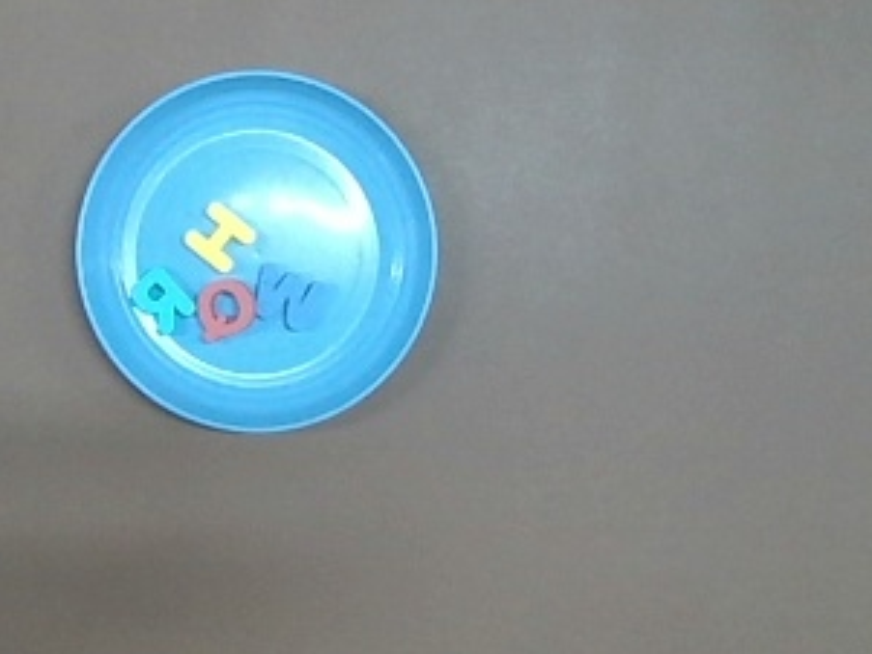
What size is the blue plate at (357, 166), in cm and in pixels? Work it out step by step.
Physical span ≈ 20.0 cm
Edge pixels: (73, 251), (438, 251)
Span in pixels = 438 − 73 = 365 px
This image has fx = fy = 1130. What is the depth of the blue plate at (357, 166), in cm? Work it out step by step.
Depth = focal length × physical span ÷ span in pixels = 1130 × 20.0 ÷ 365 = 61.9 cm
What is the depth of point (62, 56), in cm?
63.0
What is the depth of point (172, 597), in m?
0.650
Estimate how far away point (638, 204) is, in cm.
63.6
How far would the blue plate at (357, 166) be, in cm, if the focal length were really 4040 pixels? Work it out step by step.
Depth = focal length × physical span ÷ span in pixels = 4040 × 20.0 ÷ 365 = 221.4 cm
